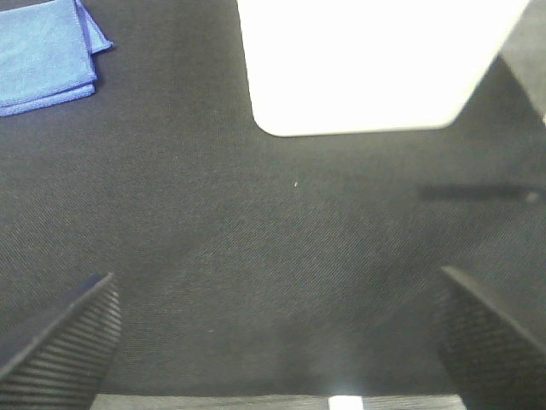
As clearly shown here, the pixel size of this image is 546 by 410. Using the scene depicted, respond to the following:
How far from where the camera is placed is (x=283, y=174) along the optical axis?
42.7cm

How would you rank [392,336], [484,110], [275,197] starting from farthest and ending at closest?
1. [484,110]
2. [275,197]
3. [392,336]

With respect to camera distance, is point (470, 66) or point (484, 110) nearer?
point (470, 66)

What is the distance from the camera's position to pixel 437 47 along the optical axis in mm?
332

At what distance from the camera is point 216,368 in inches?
12.75

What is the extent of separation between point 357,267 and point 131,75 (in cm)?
33.0

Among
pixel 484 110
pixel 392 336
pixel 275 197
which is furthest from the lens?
pixel 484 110

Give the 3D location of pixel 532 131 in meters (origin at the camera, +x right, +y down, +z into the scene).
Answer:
(0.284, -0.065, 0.472)

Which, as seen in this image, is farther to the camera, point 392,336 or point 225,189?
point 225,189

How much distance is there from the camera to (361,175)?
16.93 inches

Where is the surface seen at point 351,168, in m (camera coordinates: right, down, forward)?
(0.079, -0.022, 0.434)

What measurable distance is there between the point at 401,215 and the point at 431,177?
0.194ft

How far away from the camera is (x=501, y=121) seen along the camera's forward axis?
47.9 cm

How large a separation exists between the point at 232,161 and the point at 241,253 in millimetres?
102

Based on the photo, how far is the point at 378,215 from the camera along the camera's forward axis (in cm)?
40.4

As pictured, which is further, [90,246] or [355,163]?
[355,163]

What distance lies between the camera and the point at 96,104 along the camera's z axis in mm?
462

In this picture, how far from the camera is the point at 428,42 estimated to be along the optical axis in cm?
32.7

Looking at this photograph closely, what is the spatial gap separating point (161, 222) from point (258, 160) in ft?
0.38

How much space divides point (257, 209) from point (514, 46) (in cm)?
41.6

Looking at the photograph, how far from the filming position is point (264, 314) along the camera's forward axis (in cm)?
34.8

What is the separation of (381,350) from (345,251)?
8.7 centimetres

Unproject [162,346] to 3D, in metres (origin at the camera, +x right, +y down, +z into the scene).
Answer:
(-0.085, 0.120, 0.330)
